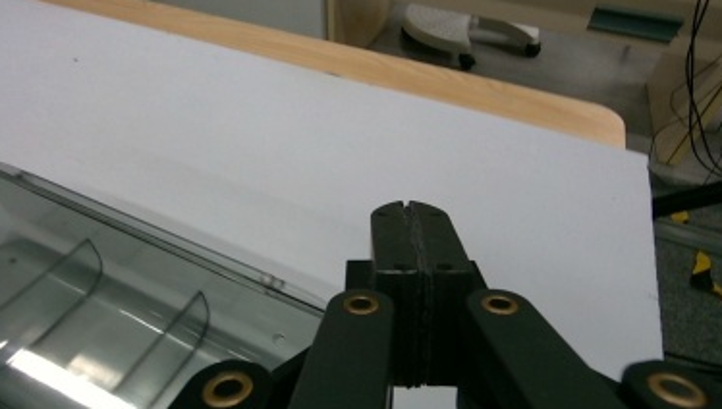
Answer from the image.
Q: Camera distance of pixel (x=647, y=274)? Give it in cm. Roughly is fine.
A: Maybe 20 cm.
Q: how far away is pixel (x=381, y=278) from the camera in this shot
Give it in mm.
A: Roughly 74 mm from the viewpoint.
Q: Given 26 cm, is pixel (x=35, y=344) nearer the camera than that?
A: Yep
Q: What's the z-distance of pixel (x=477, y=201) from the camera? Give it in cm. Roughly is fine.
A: It's about 24 cm away.
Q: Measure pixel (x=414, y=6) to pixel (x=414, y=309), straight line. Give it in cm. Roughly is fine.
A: I'd say 198 cm.
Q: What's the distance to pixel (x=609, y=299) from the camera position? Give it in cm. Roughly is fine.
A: Depth: 19 cm.
